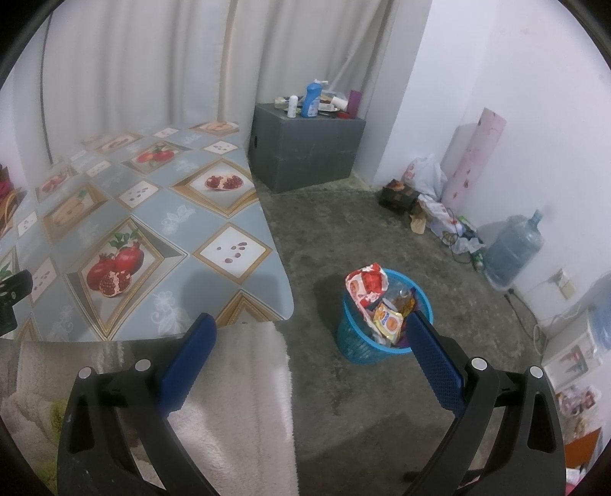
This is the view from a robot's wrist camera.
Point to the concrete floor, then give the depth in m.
(382, 237), 1.085 meters
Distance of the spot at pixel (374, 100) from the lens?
1.157 meters.
